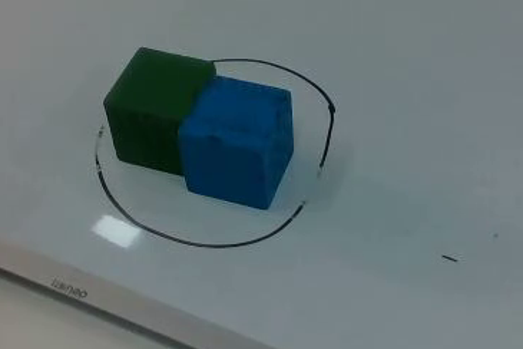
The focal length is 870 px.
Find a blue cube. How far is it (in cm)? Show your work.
Location: (237, 131)
Edges: (222, 198), (249, 82)
Apparent size = √((249 − 222)² + (198 − 82)²) = 119 px
Real size ≈ 6.7 cm
Distance = focal length × real size / apparent size = 870 × 6.7 / 119 = 49.0 cm
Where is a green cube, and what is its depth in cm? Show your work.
Location: (154, 94)
Edges: (134, 163), (171, 54)
Apparent size = √((171 − 134)² + (163 − 54)²) = 115 px
Real size ≈ 6.7 cm
Distance = focal length × real size / apparent size = 870 × 6.7 / 115 = 50.7 cm
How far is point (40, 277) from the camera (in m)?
0.475
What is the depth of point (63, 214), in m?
0.503
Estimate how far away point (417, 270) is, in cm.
46.5
